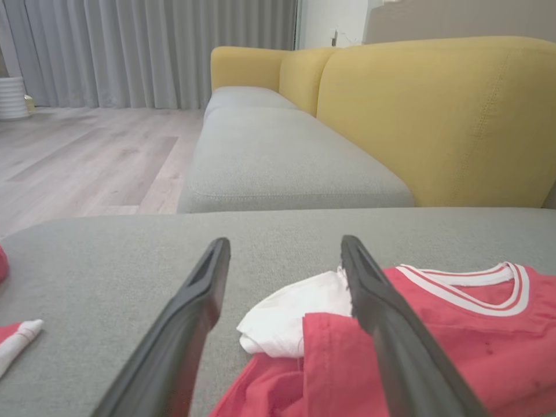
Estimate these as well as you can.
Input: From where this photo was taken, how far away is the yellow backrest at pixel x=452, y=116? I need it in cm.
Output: 62.9
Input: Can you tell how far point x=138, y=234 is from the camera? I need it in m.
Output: 0.383
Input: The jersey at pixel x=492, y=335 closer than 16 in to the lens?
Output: Yes.
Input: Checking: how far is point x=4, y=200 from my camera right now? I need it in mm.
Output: 1221
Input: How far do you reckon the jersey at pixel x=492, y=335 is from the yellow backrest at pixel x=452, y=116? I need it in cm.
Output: 57.3
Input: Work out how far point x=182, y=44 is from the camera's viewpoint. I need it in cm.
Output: 325.9
